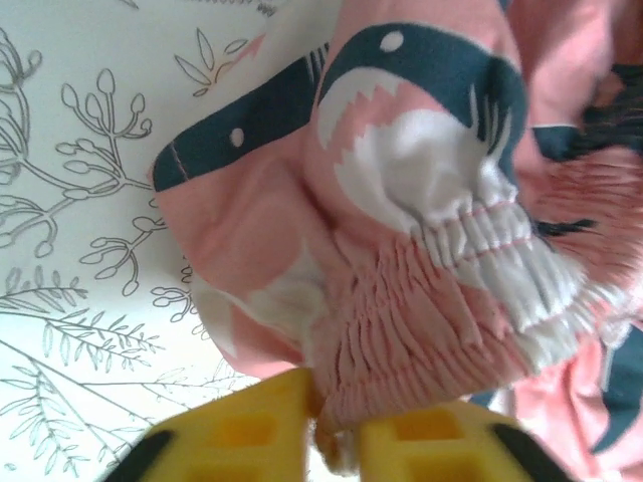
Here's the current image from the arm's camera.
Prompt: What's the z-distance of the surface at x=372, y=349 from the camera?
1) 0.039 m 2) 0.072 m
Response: 2

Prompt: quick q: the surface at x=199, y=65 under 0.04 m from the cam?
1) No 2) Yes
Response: 1

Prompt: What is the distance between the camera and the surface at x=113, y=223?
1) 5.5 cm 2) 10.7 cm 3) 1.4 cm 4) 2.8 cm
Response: 2

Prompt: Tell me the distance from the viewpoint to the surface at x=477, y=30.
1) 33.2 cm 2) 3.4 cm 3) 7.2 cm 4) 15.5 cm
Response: 3

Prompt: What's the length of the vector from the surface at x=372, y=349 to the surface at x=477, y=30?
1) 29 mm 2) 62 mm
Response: 2

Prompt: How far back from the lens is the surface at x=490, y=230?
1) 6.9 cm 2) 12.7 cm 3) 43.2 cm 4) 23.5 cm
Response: 1

